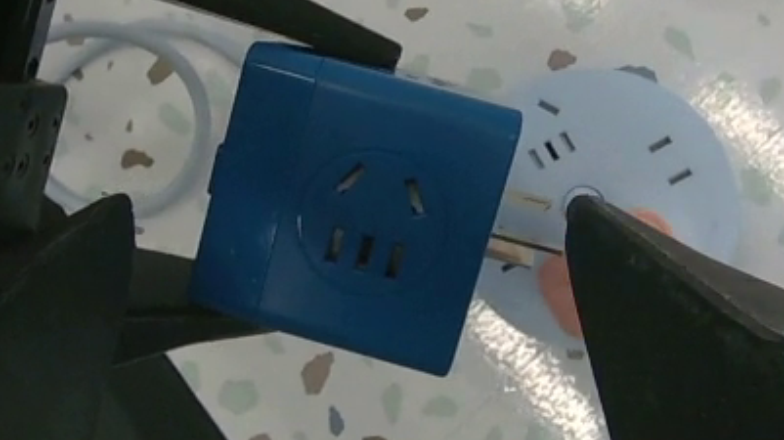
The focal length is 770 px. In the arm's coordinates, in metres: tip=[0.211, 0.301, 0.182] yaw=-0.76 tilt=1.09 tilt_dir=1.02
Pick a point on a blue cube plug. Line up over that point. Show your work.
Blue cube plug: pixel (360, 176)
Where the gripper would land: (365, 215)
Gap right in the image: about -0.001 m
Gap up in the image: about 0.008 m
Image right, in the arm's axes = (cos(yaw), sin(yaw)) = (cos(-0.76), sin(-0.76)) = (0.725, -0.689)
Image up, in the arm's axes = (-sin(yaw), cos(yaw)) = (0.689, 0.725)
Move = gap right * image right + gap up * image up = -0.001 * (0.725, -0.689) + 0.008 * (0.689, 0.725) = (0.005, 0.006) m
Goal = tip + move = (0.211, 0.301) + (0.005, 0.006) = (0.216, 0.307) m
Distance to move = sqrt(0.005^2 + 0.006^2) = 0.008 m
Lined up before the move (within 0.02 m)? 0.008 < 0.02, so yes
